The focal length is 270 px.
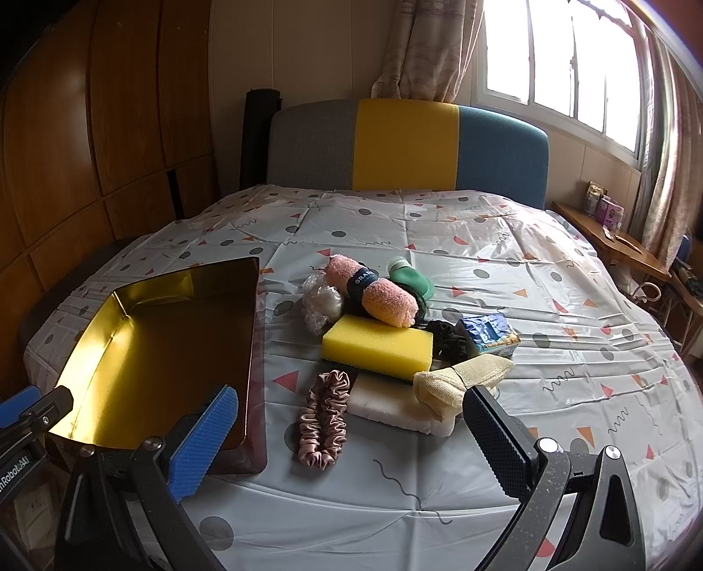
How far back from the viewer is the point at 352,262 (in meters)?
0.319

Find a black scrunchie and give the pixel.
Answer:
[448,338]

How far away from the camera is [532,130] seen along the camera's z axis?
26.80 inches

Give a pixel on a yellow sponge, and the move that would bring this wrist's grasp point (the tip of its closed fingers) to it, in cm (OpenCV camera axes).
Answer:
[378,347], offset (2.5, 0.1, 11.2)

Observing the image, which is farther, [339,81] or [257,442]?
[339,81]

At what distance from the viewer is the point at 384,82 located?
0.845 meters

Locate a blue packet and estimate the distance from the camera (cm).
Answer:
(488,334), 28.1 cm

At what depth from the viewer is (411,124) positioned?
0.792 metres

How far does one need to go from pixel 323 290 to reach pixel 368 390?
12.7 centimetres

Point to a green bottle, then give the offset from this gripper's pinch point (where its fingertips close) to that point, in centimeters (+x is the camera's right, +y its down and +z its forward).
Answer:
(411,281), offset (8.2, -6.9, 22.6)

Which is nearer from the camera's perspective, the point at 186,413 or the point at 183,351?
the point at 186,413

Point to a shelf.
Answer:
[615, 246]

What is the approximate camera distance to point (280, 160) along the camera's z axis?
0.968 m

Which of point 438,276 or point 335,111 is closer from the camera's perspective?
point 438,276

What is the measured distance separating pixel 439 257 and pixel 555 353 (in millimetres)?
271

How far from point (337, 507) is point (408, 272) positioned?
301 mm

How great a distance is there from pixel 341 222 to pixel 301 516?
557 millimetres

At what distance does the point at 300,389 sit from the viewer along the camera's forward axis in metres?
0.252

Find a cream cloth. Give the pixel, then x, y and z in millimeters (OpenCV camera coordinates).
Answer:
[462, 382], at (99, 68, 218)

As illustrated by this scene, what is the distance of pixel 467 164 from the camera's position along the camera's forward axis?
2.624 feet

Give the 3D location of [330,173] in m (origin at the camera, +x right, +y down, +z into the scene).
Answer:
(-0.074, -0.506, 0.942)

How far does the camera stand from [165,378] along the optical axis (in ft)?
0.831

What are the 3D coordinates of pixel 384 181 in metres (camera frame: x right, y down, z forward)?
(0.128, -0.456, 0.908)
